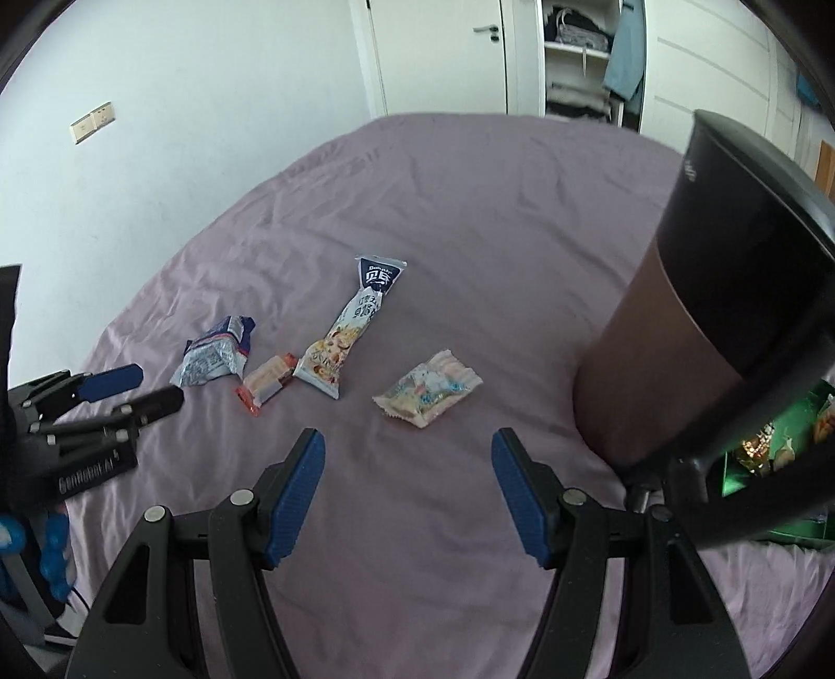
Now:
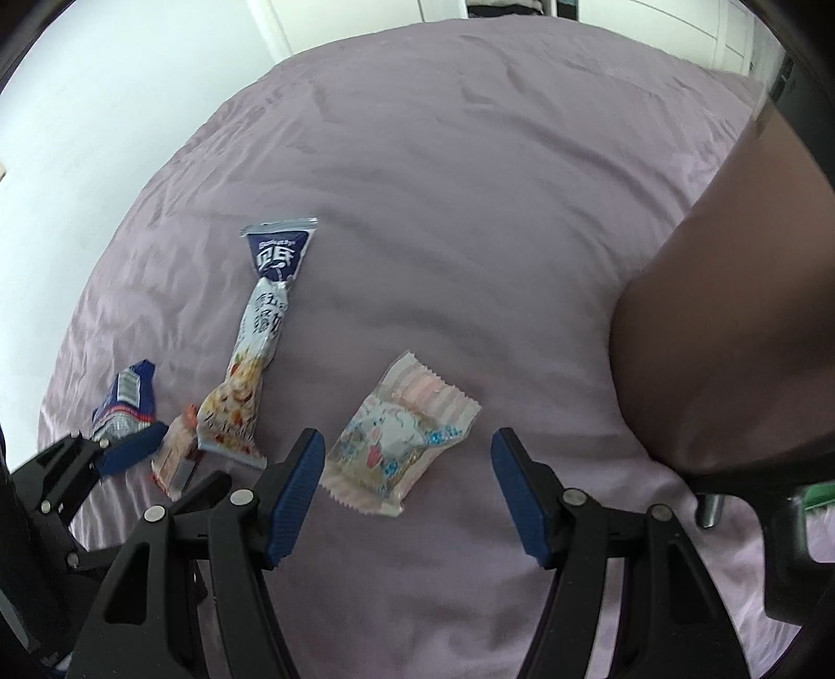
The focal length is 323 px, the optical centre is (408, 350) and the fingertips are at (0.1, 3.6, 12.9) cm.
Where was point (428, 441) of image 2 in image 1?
[451, 388]
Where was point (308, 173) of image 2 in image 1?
[400, 230]
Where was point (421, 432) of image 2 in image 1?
[448, 382]
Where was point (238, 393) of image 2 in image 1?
[341, 343]
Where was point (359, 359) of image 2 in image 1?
[417, 346]
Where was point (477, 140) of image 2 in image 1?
[518, 235]
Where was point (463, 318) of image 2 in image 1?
[482, 338]
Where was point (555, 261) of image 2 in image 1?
[546, 320]
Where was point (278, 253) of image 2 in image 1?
[381, 275]
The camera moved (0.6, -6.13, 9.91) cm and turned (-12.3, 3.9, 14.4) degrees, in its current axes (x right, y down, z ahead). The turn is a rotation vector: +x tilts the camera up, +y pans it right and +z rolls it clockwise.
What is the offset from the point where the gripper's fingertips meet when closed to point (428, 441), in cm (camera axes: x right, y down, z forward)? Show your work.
Same point in image 1: (451, 388)
Lens distortion: small
Corrected for the turn = (451, 388) rotated by (12.3, -3.9, -14.4) degrees = (428, 310)
Parallax in y = 310 - 441 = -131 px
Pixels from centre = 310 - 350 = -40 px
Depth = (focal length × move down - pixels from centre × move ahead) / parallax = (323 × (-6.13) - (-40) × 9.91) / (-131) = (-1979.99 - (-396.4)) / (-131) = -1583.59 / (-131) = 12.1 cm
Right of the camera = (x - centre x) × depth / focal length = (428 - 408) × 12.1 / 323 = 0.7 cm
Down from the camera = (y - centre y) × depth / focal length = (441 - 350) × 12.1 / 323 = 3.4 cm
From the fingertips = (right, down, depth) - fingertips = (0.7, 3.4, 12.1) - (0.1, 3.6, 12.9) = (0.6, -0.2, -0.8) cm
Is that point where the fingertips would close? yes
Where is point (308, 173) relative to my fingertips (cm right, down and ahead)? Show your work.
Same point in image 1: (400, 230)
Lens distortion: too large to triangulate
Depth ≈ 22.8 cm
Right of the camera ≈ -8.2 cm
Down from the camera ≈ -14.6 cm
From the fingertips = (right, down, depth) - fingertips = (-8.2, -14.6, 22.8) - (0.1, 3.6, 12.9) = (-8.3, -18.2, 9.9) cm
Is that point where the fingertips would close? no
